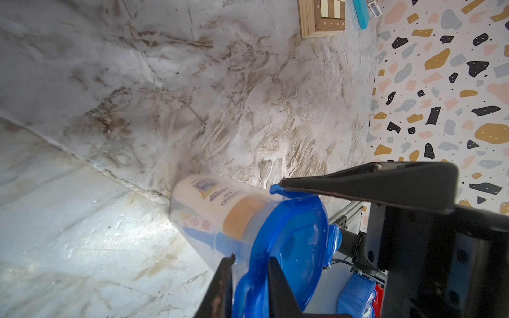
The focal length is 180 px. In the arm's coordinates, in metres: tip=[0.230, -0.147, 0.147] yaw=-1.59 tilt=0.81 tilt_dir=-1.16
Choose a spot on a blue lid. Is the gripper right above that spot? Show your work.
Blue lid: at (292, 242)
Going straight down, the gripper lands at: (252, 266)
Gap right in the image: about 0.032 m
Gap up in the image: about 0.002 m
Image right, in the arm's axes = (cos(yaw), sin(yaw)) = (cos(-1.59), sin(-1.59)) = (-0.019, -1.000)
Image up, in the arm's axes = (-sin(yaw), cos(yaw)) = (1.000, -0.019)
Move = gap right * image right + gap up * image up = 0.032 * (-0.019, -1.000) + 0.002 * (1.000, -0.019) = (0.001, -0.032) m
Goal = tip + move = (0.230, -0.147) + (0.001, -0.032) = (0.231, -0.179) m
Distance to move = sqrt(0.001^2 + (-0.032)^2) = 0.032 m
Lined up (within 0.02 m)? 0.032 >= 0.02, so no
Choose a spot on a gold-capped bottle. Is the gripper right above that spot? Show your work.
Gold-capped bottle: at (220, 198)
Going straight down, the gripper lands at: (252, 266)
Gap right in the image: about 0.016 m, ignoring height (the point only appears left of the landing spot because of the viewpoint)
Gap up in the image: about 0.018 m
Image right, in the arm's axes = (cos(yaw), sin(yaw)) = (cos(-1.59), sin(-1.59)) = (-0.019, -1.000)
Image up, in the arm's axes = (-sin(yaw), cos(yaw)) = (1.000, -0.019)
Move = gap right * image right + gap up * image up = 0.016 * (-0.019, -1.000) + 0.018 * (1.000, -0.019) = (0.018, -0.016) m
Goal = tip + move = (0.230, -0.147) + (0.018, -0.016) = (0.248, -0.163) m
Distance to move = sqrt(0.018^2 + (-0.016)^2) = 0.024 m
Lined up (within 0.02 m)? 0.024 >= 0.02, so no
